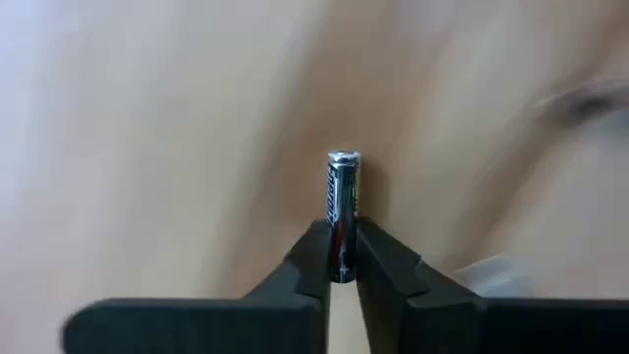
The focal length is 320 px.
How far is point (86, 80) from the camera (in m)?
0.104
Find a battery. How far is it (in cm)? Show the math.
Pixel: (344, 160)
Edge pixels: (339, 282), (344, 151)
Apparent size = sqrt((344 - 339)^2 + (282 - 151)^2) = 131 px
True size ≈ 4.1 cm
Depth = focal length * true size / apparent size = 320 * 4.1 / 131 = 10.0 cm
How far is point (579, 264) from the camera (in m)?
0.105
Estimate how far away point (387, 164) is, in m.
0.102
